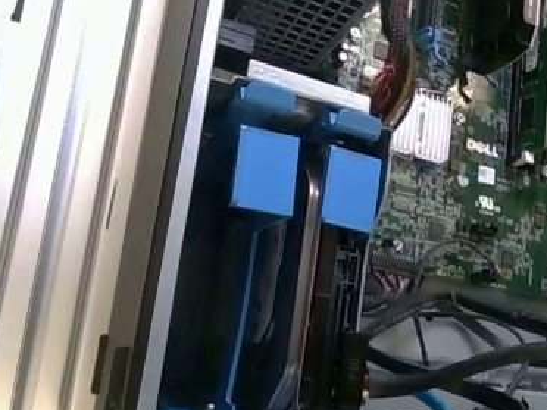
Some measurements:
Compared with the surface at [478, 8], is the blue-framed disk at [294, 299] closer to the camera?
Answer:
yes
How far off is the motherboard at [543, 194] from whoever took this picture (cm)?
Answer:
39.5 cm
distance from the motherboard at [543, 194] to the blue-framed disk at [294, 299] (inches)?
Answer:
10.9 in
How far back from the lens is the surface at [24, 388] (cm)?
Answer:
30.1 cm
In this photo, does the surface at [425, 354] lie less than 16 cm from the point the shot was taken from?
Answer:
no
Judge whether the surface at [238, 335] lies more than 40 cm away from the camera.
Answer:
no
